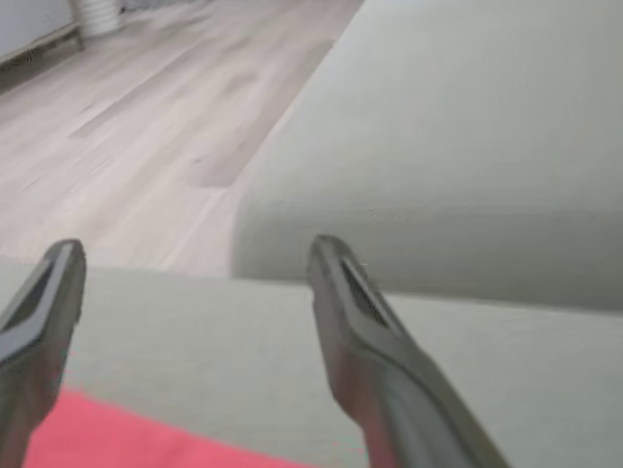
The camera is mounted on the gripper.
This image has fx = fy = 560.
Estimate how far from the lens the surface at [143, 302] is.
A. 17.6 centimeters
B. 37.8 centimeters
B.
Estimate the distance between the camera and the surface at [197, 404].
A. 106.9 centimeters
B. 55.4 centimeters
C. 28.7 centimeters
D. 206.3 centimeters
C.
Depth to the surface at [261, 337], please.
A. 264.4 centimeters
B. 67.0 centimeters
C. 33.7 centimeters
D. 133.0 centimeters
C.
